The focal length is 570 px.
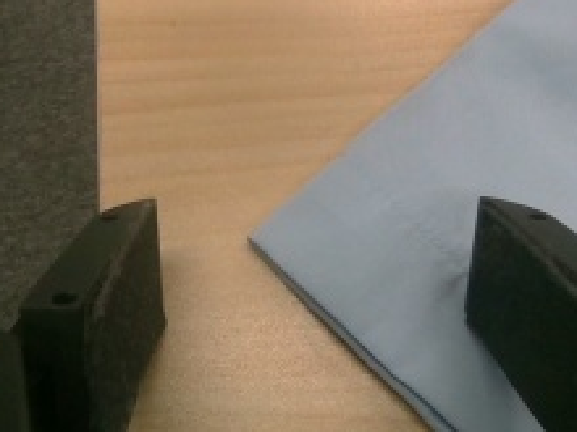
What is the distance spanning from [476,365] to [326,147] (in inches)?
2.12

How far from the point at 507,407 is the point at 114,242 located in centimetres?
7.5

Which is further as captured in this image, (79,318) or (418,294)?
(418,294)

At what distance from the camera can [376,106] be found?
132 mm

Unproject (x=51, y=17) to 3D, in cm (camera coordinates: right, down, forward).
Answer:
(-42.4, -35.6, 98.7)

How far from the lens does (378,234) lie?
11.9 cm

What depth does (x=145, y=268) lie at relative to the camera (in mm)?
85

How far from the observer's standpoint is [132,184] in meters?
0.120

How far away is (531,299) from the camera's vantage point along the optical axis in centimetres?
7.9

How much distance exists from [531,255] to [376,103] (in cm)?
6.4

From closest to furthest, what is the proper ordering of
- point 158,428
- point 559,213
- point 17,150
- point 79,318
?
point 79,318 → point 158,428 → point 559,213 → point 17,150

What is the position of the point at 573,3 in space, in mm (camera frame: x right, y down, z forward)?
(73, -55, 149)

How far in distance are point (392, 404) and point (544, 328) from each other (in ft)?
0.123

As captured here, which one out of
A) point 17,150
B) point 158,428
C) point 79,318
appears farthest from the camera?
point 17,150

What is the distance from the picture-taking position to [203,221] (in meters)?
0.118

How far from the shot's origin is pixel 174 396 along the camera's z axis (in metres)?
0.103

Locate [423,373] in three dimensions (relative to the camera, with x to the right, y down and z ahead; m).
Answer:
(0.025, 0.029, 0.107)

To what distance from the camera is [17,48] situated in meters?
0.956

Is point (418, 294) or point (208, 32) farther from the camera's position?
point (208, 32)

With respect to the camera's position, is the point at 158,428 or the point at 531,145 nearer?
the point at 158,428

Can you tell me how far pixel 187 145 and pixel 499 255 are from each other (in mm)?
70

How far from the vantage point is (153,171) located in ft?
0.400

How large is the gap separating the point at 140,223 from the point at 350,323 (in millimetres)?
47
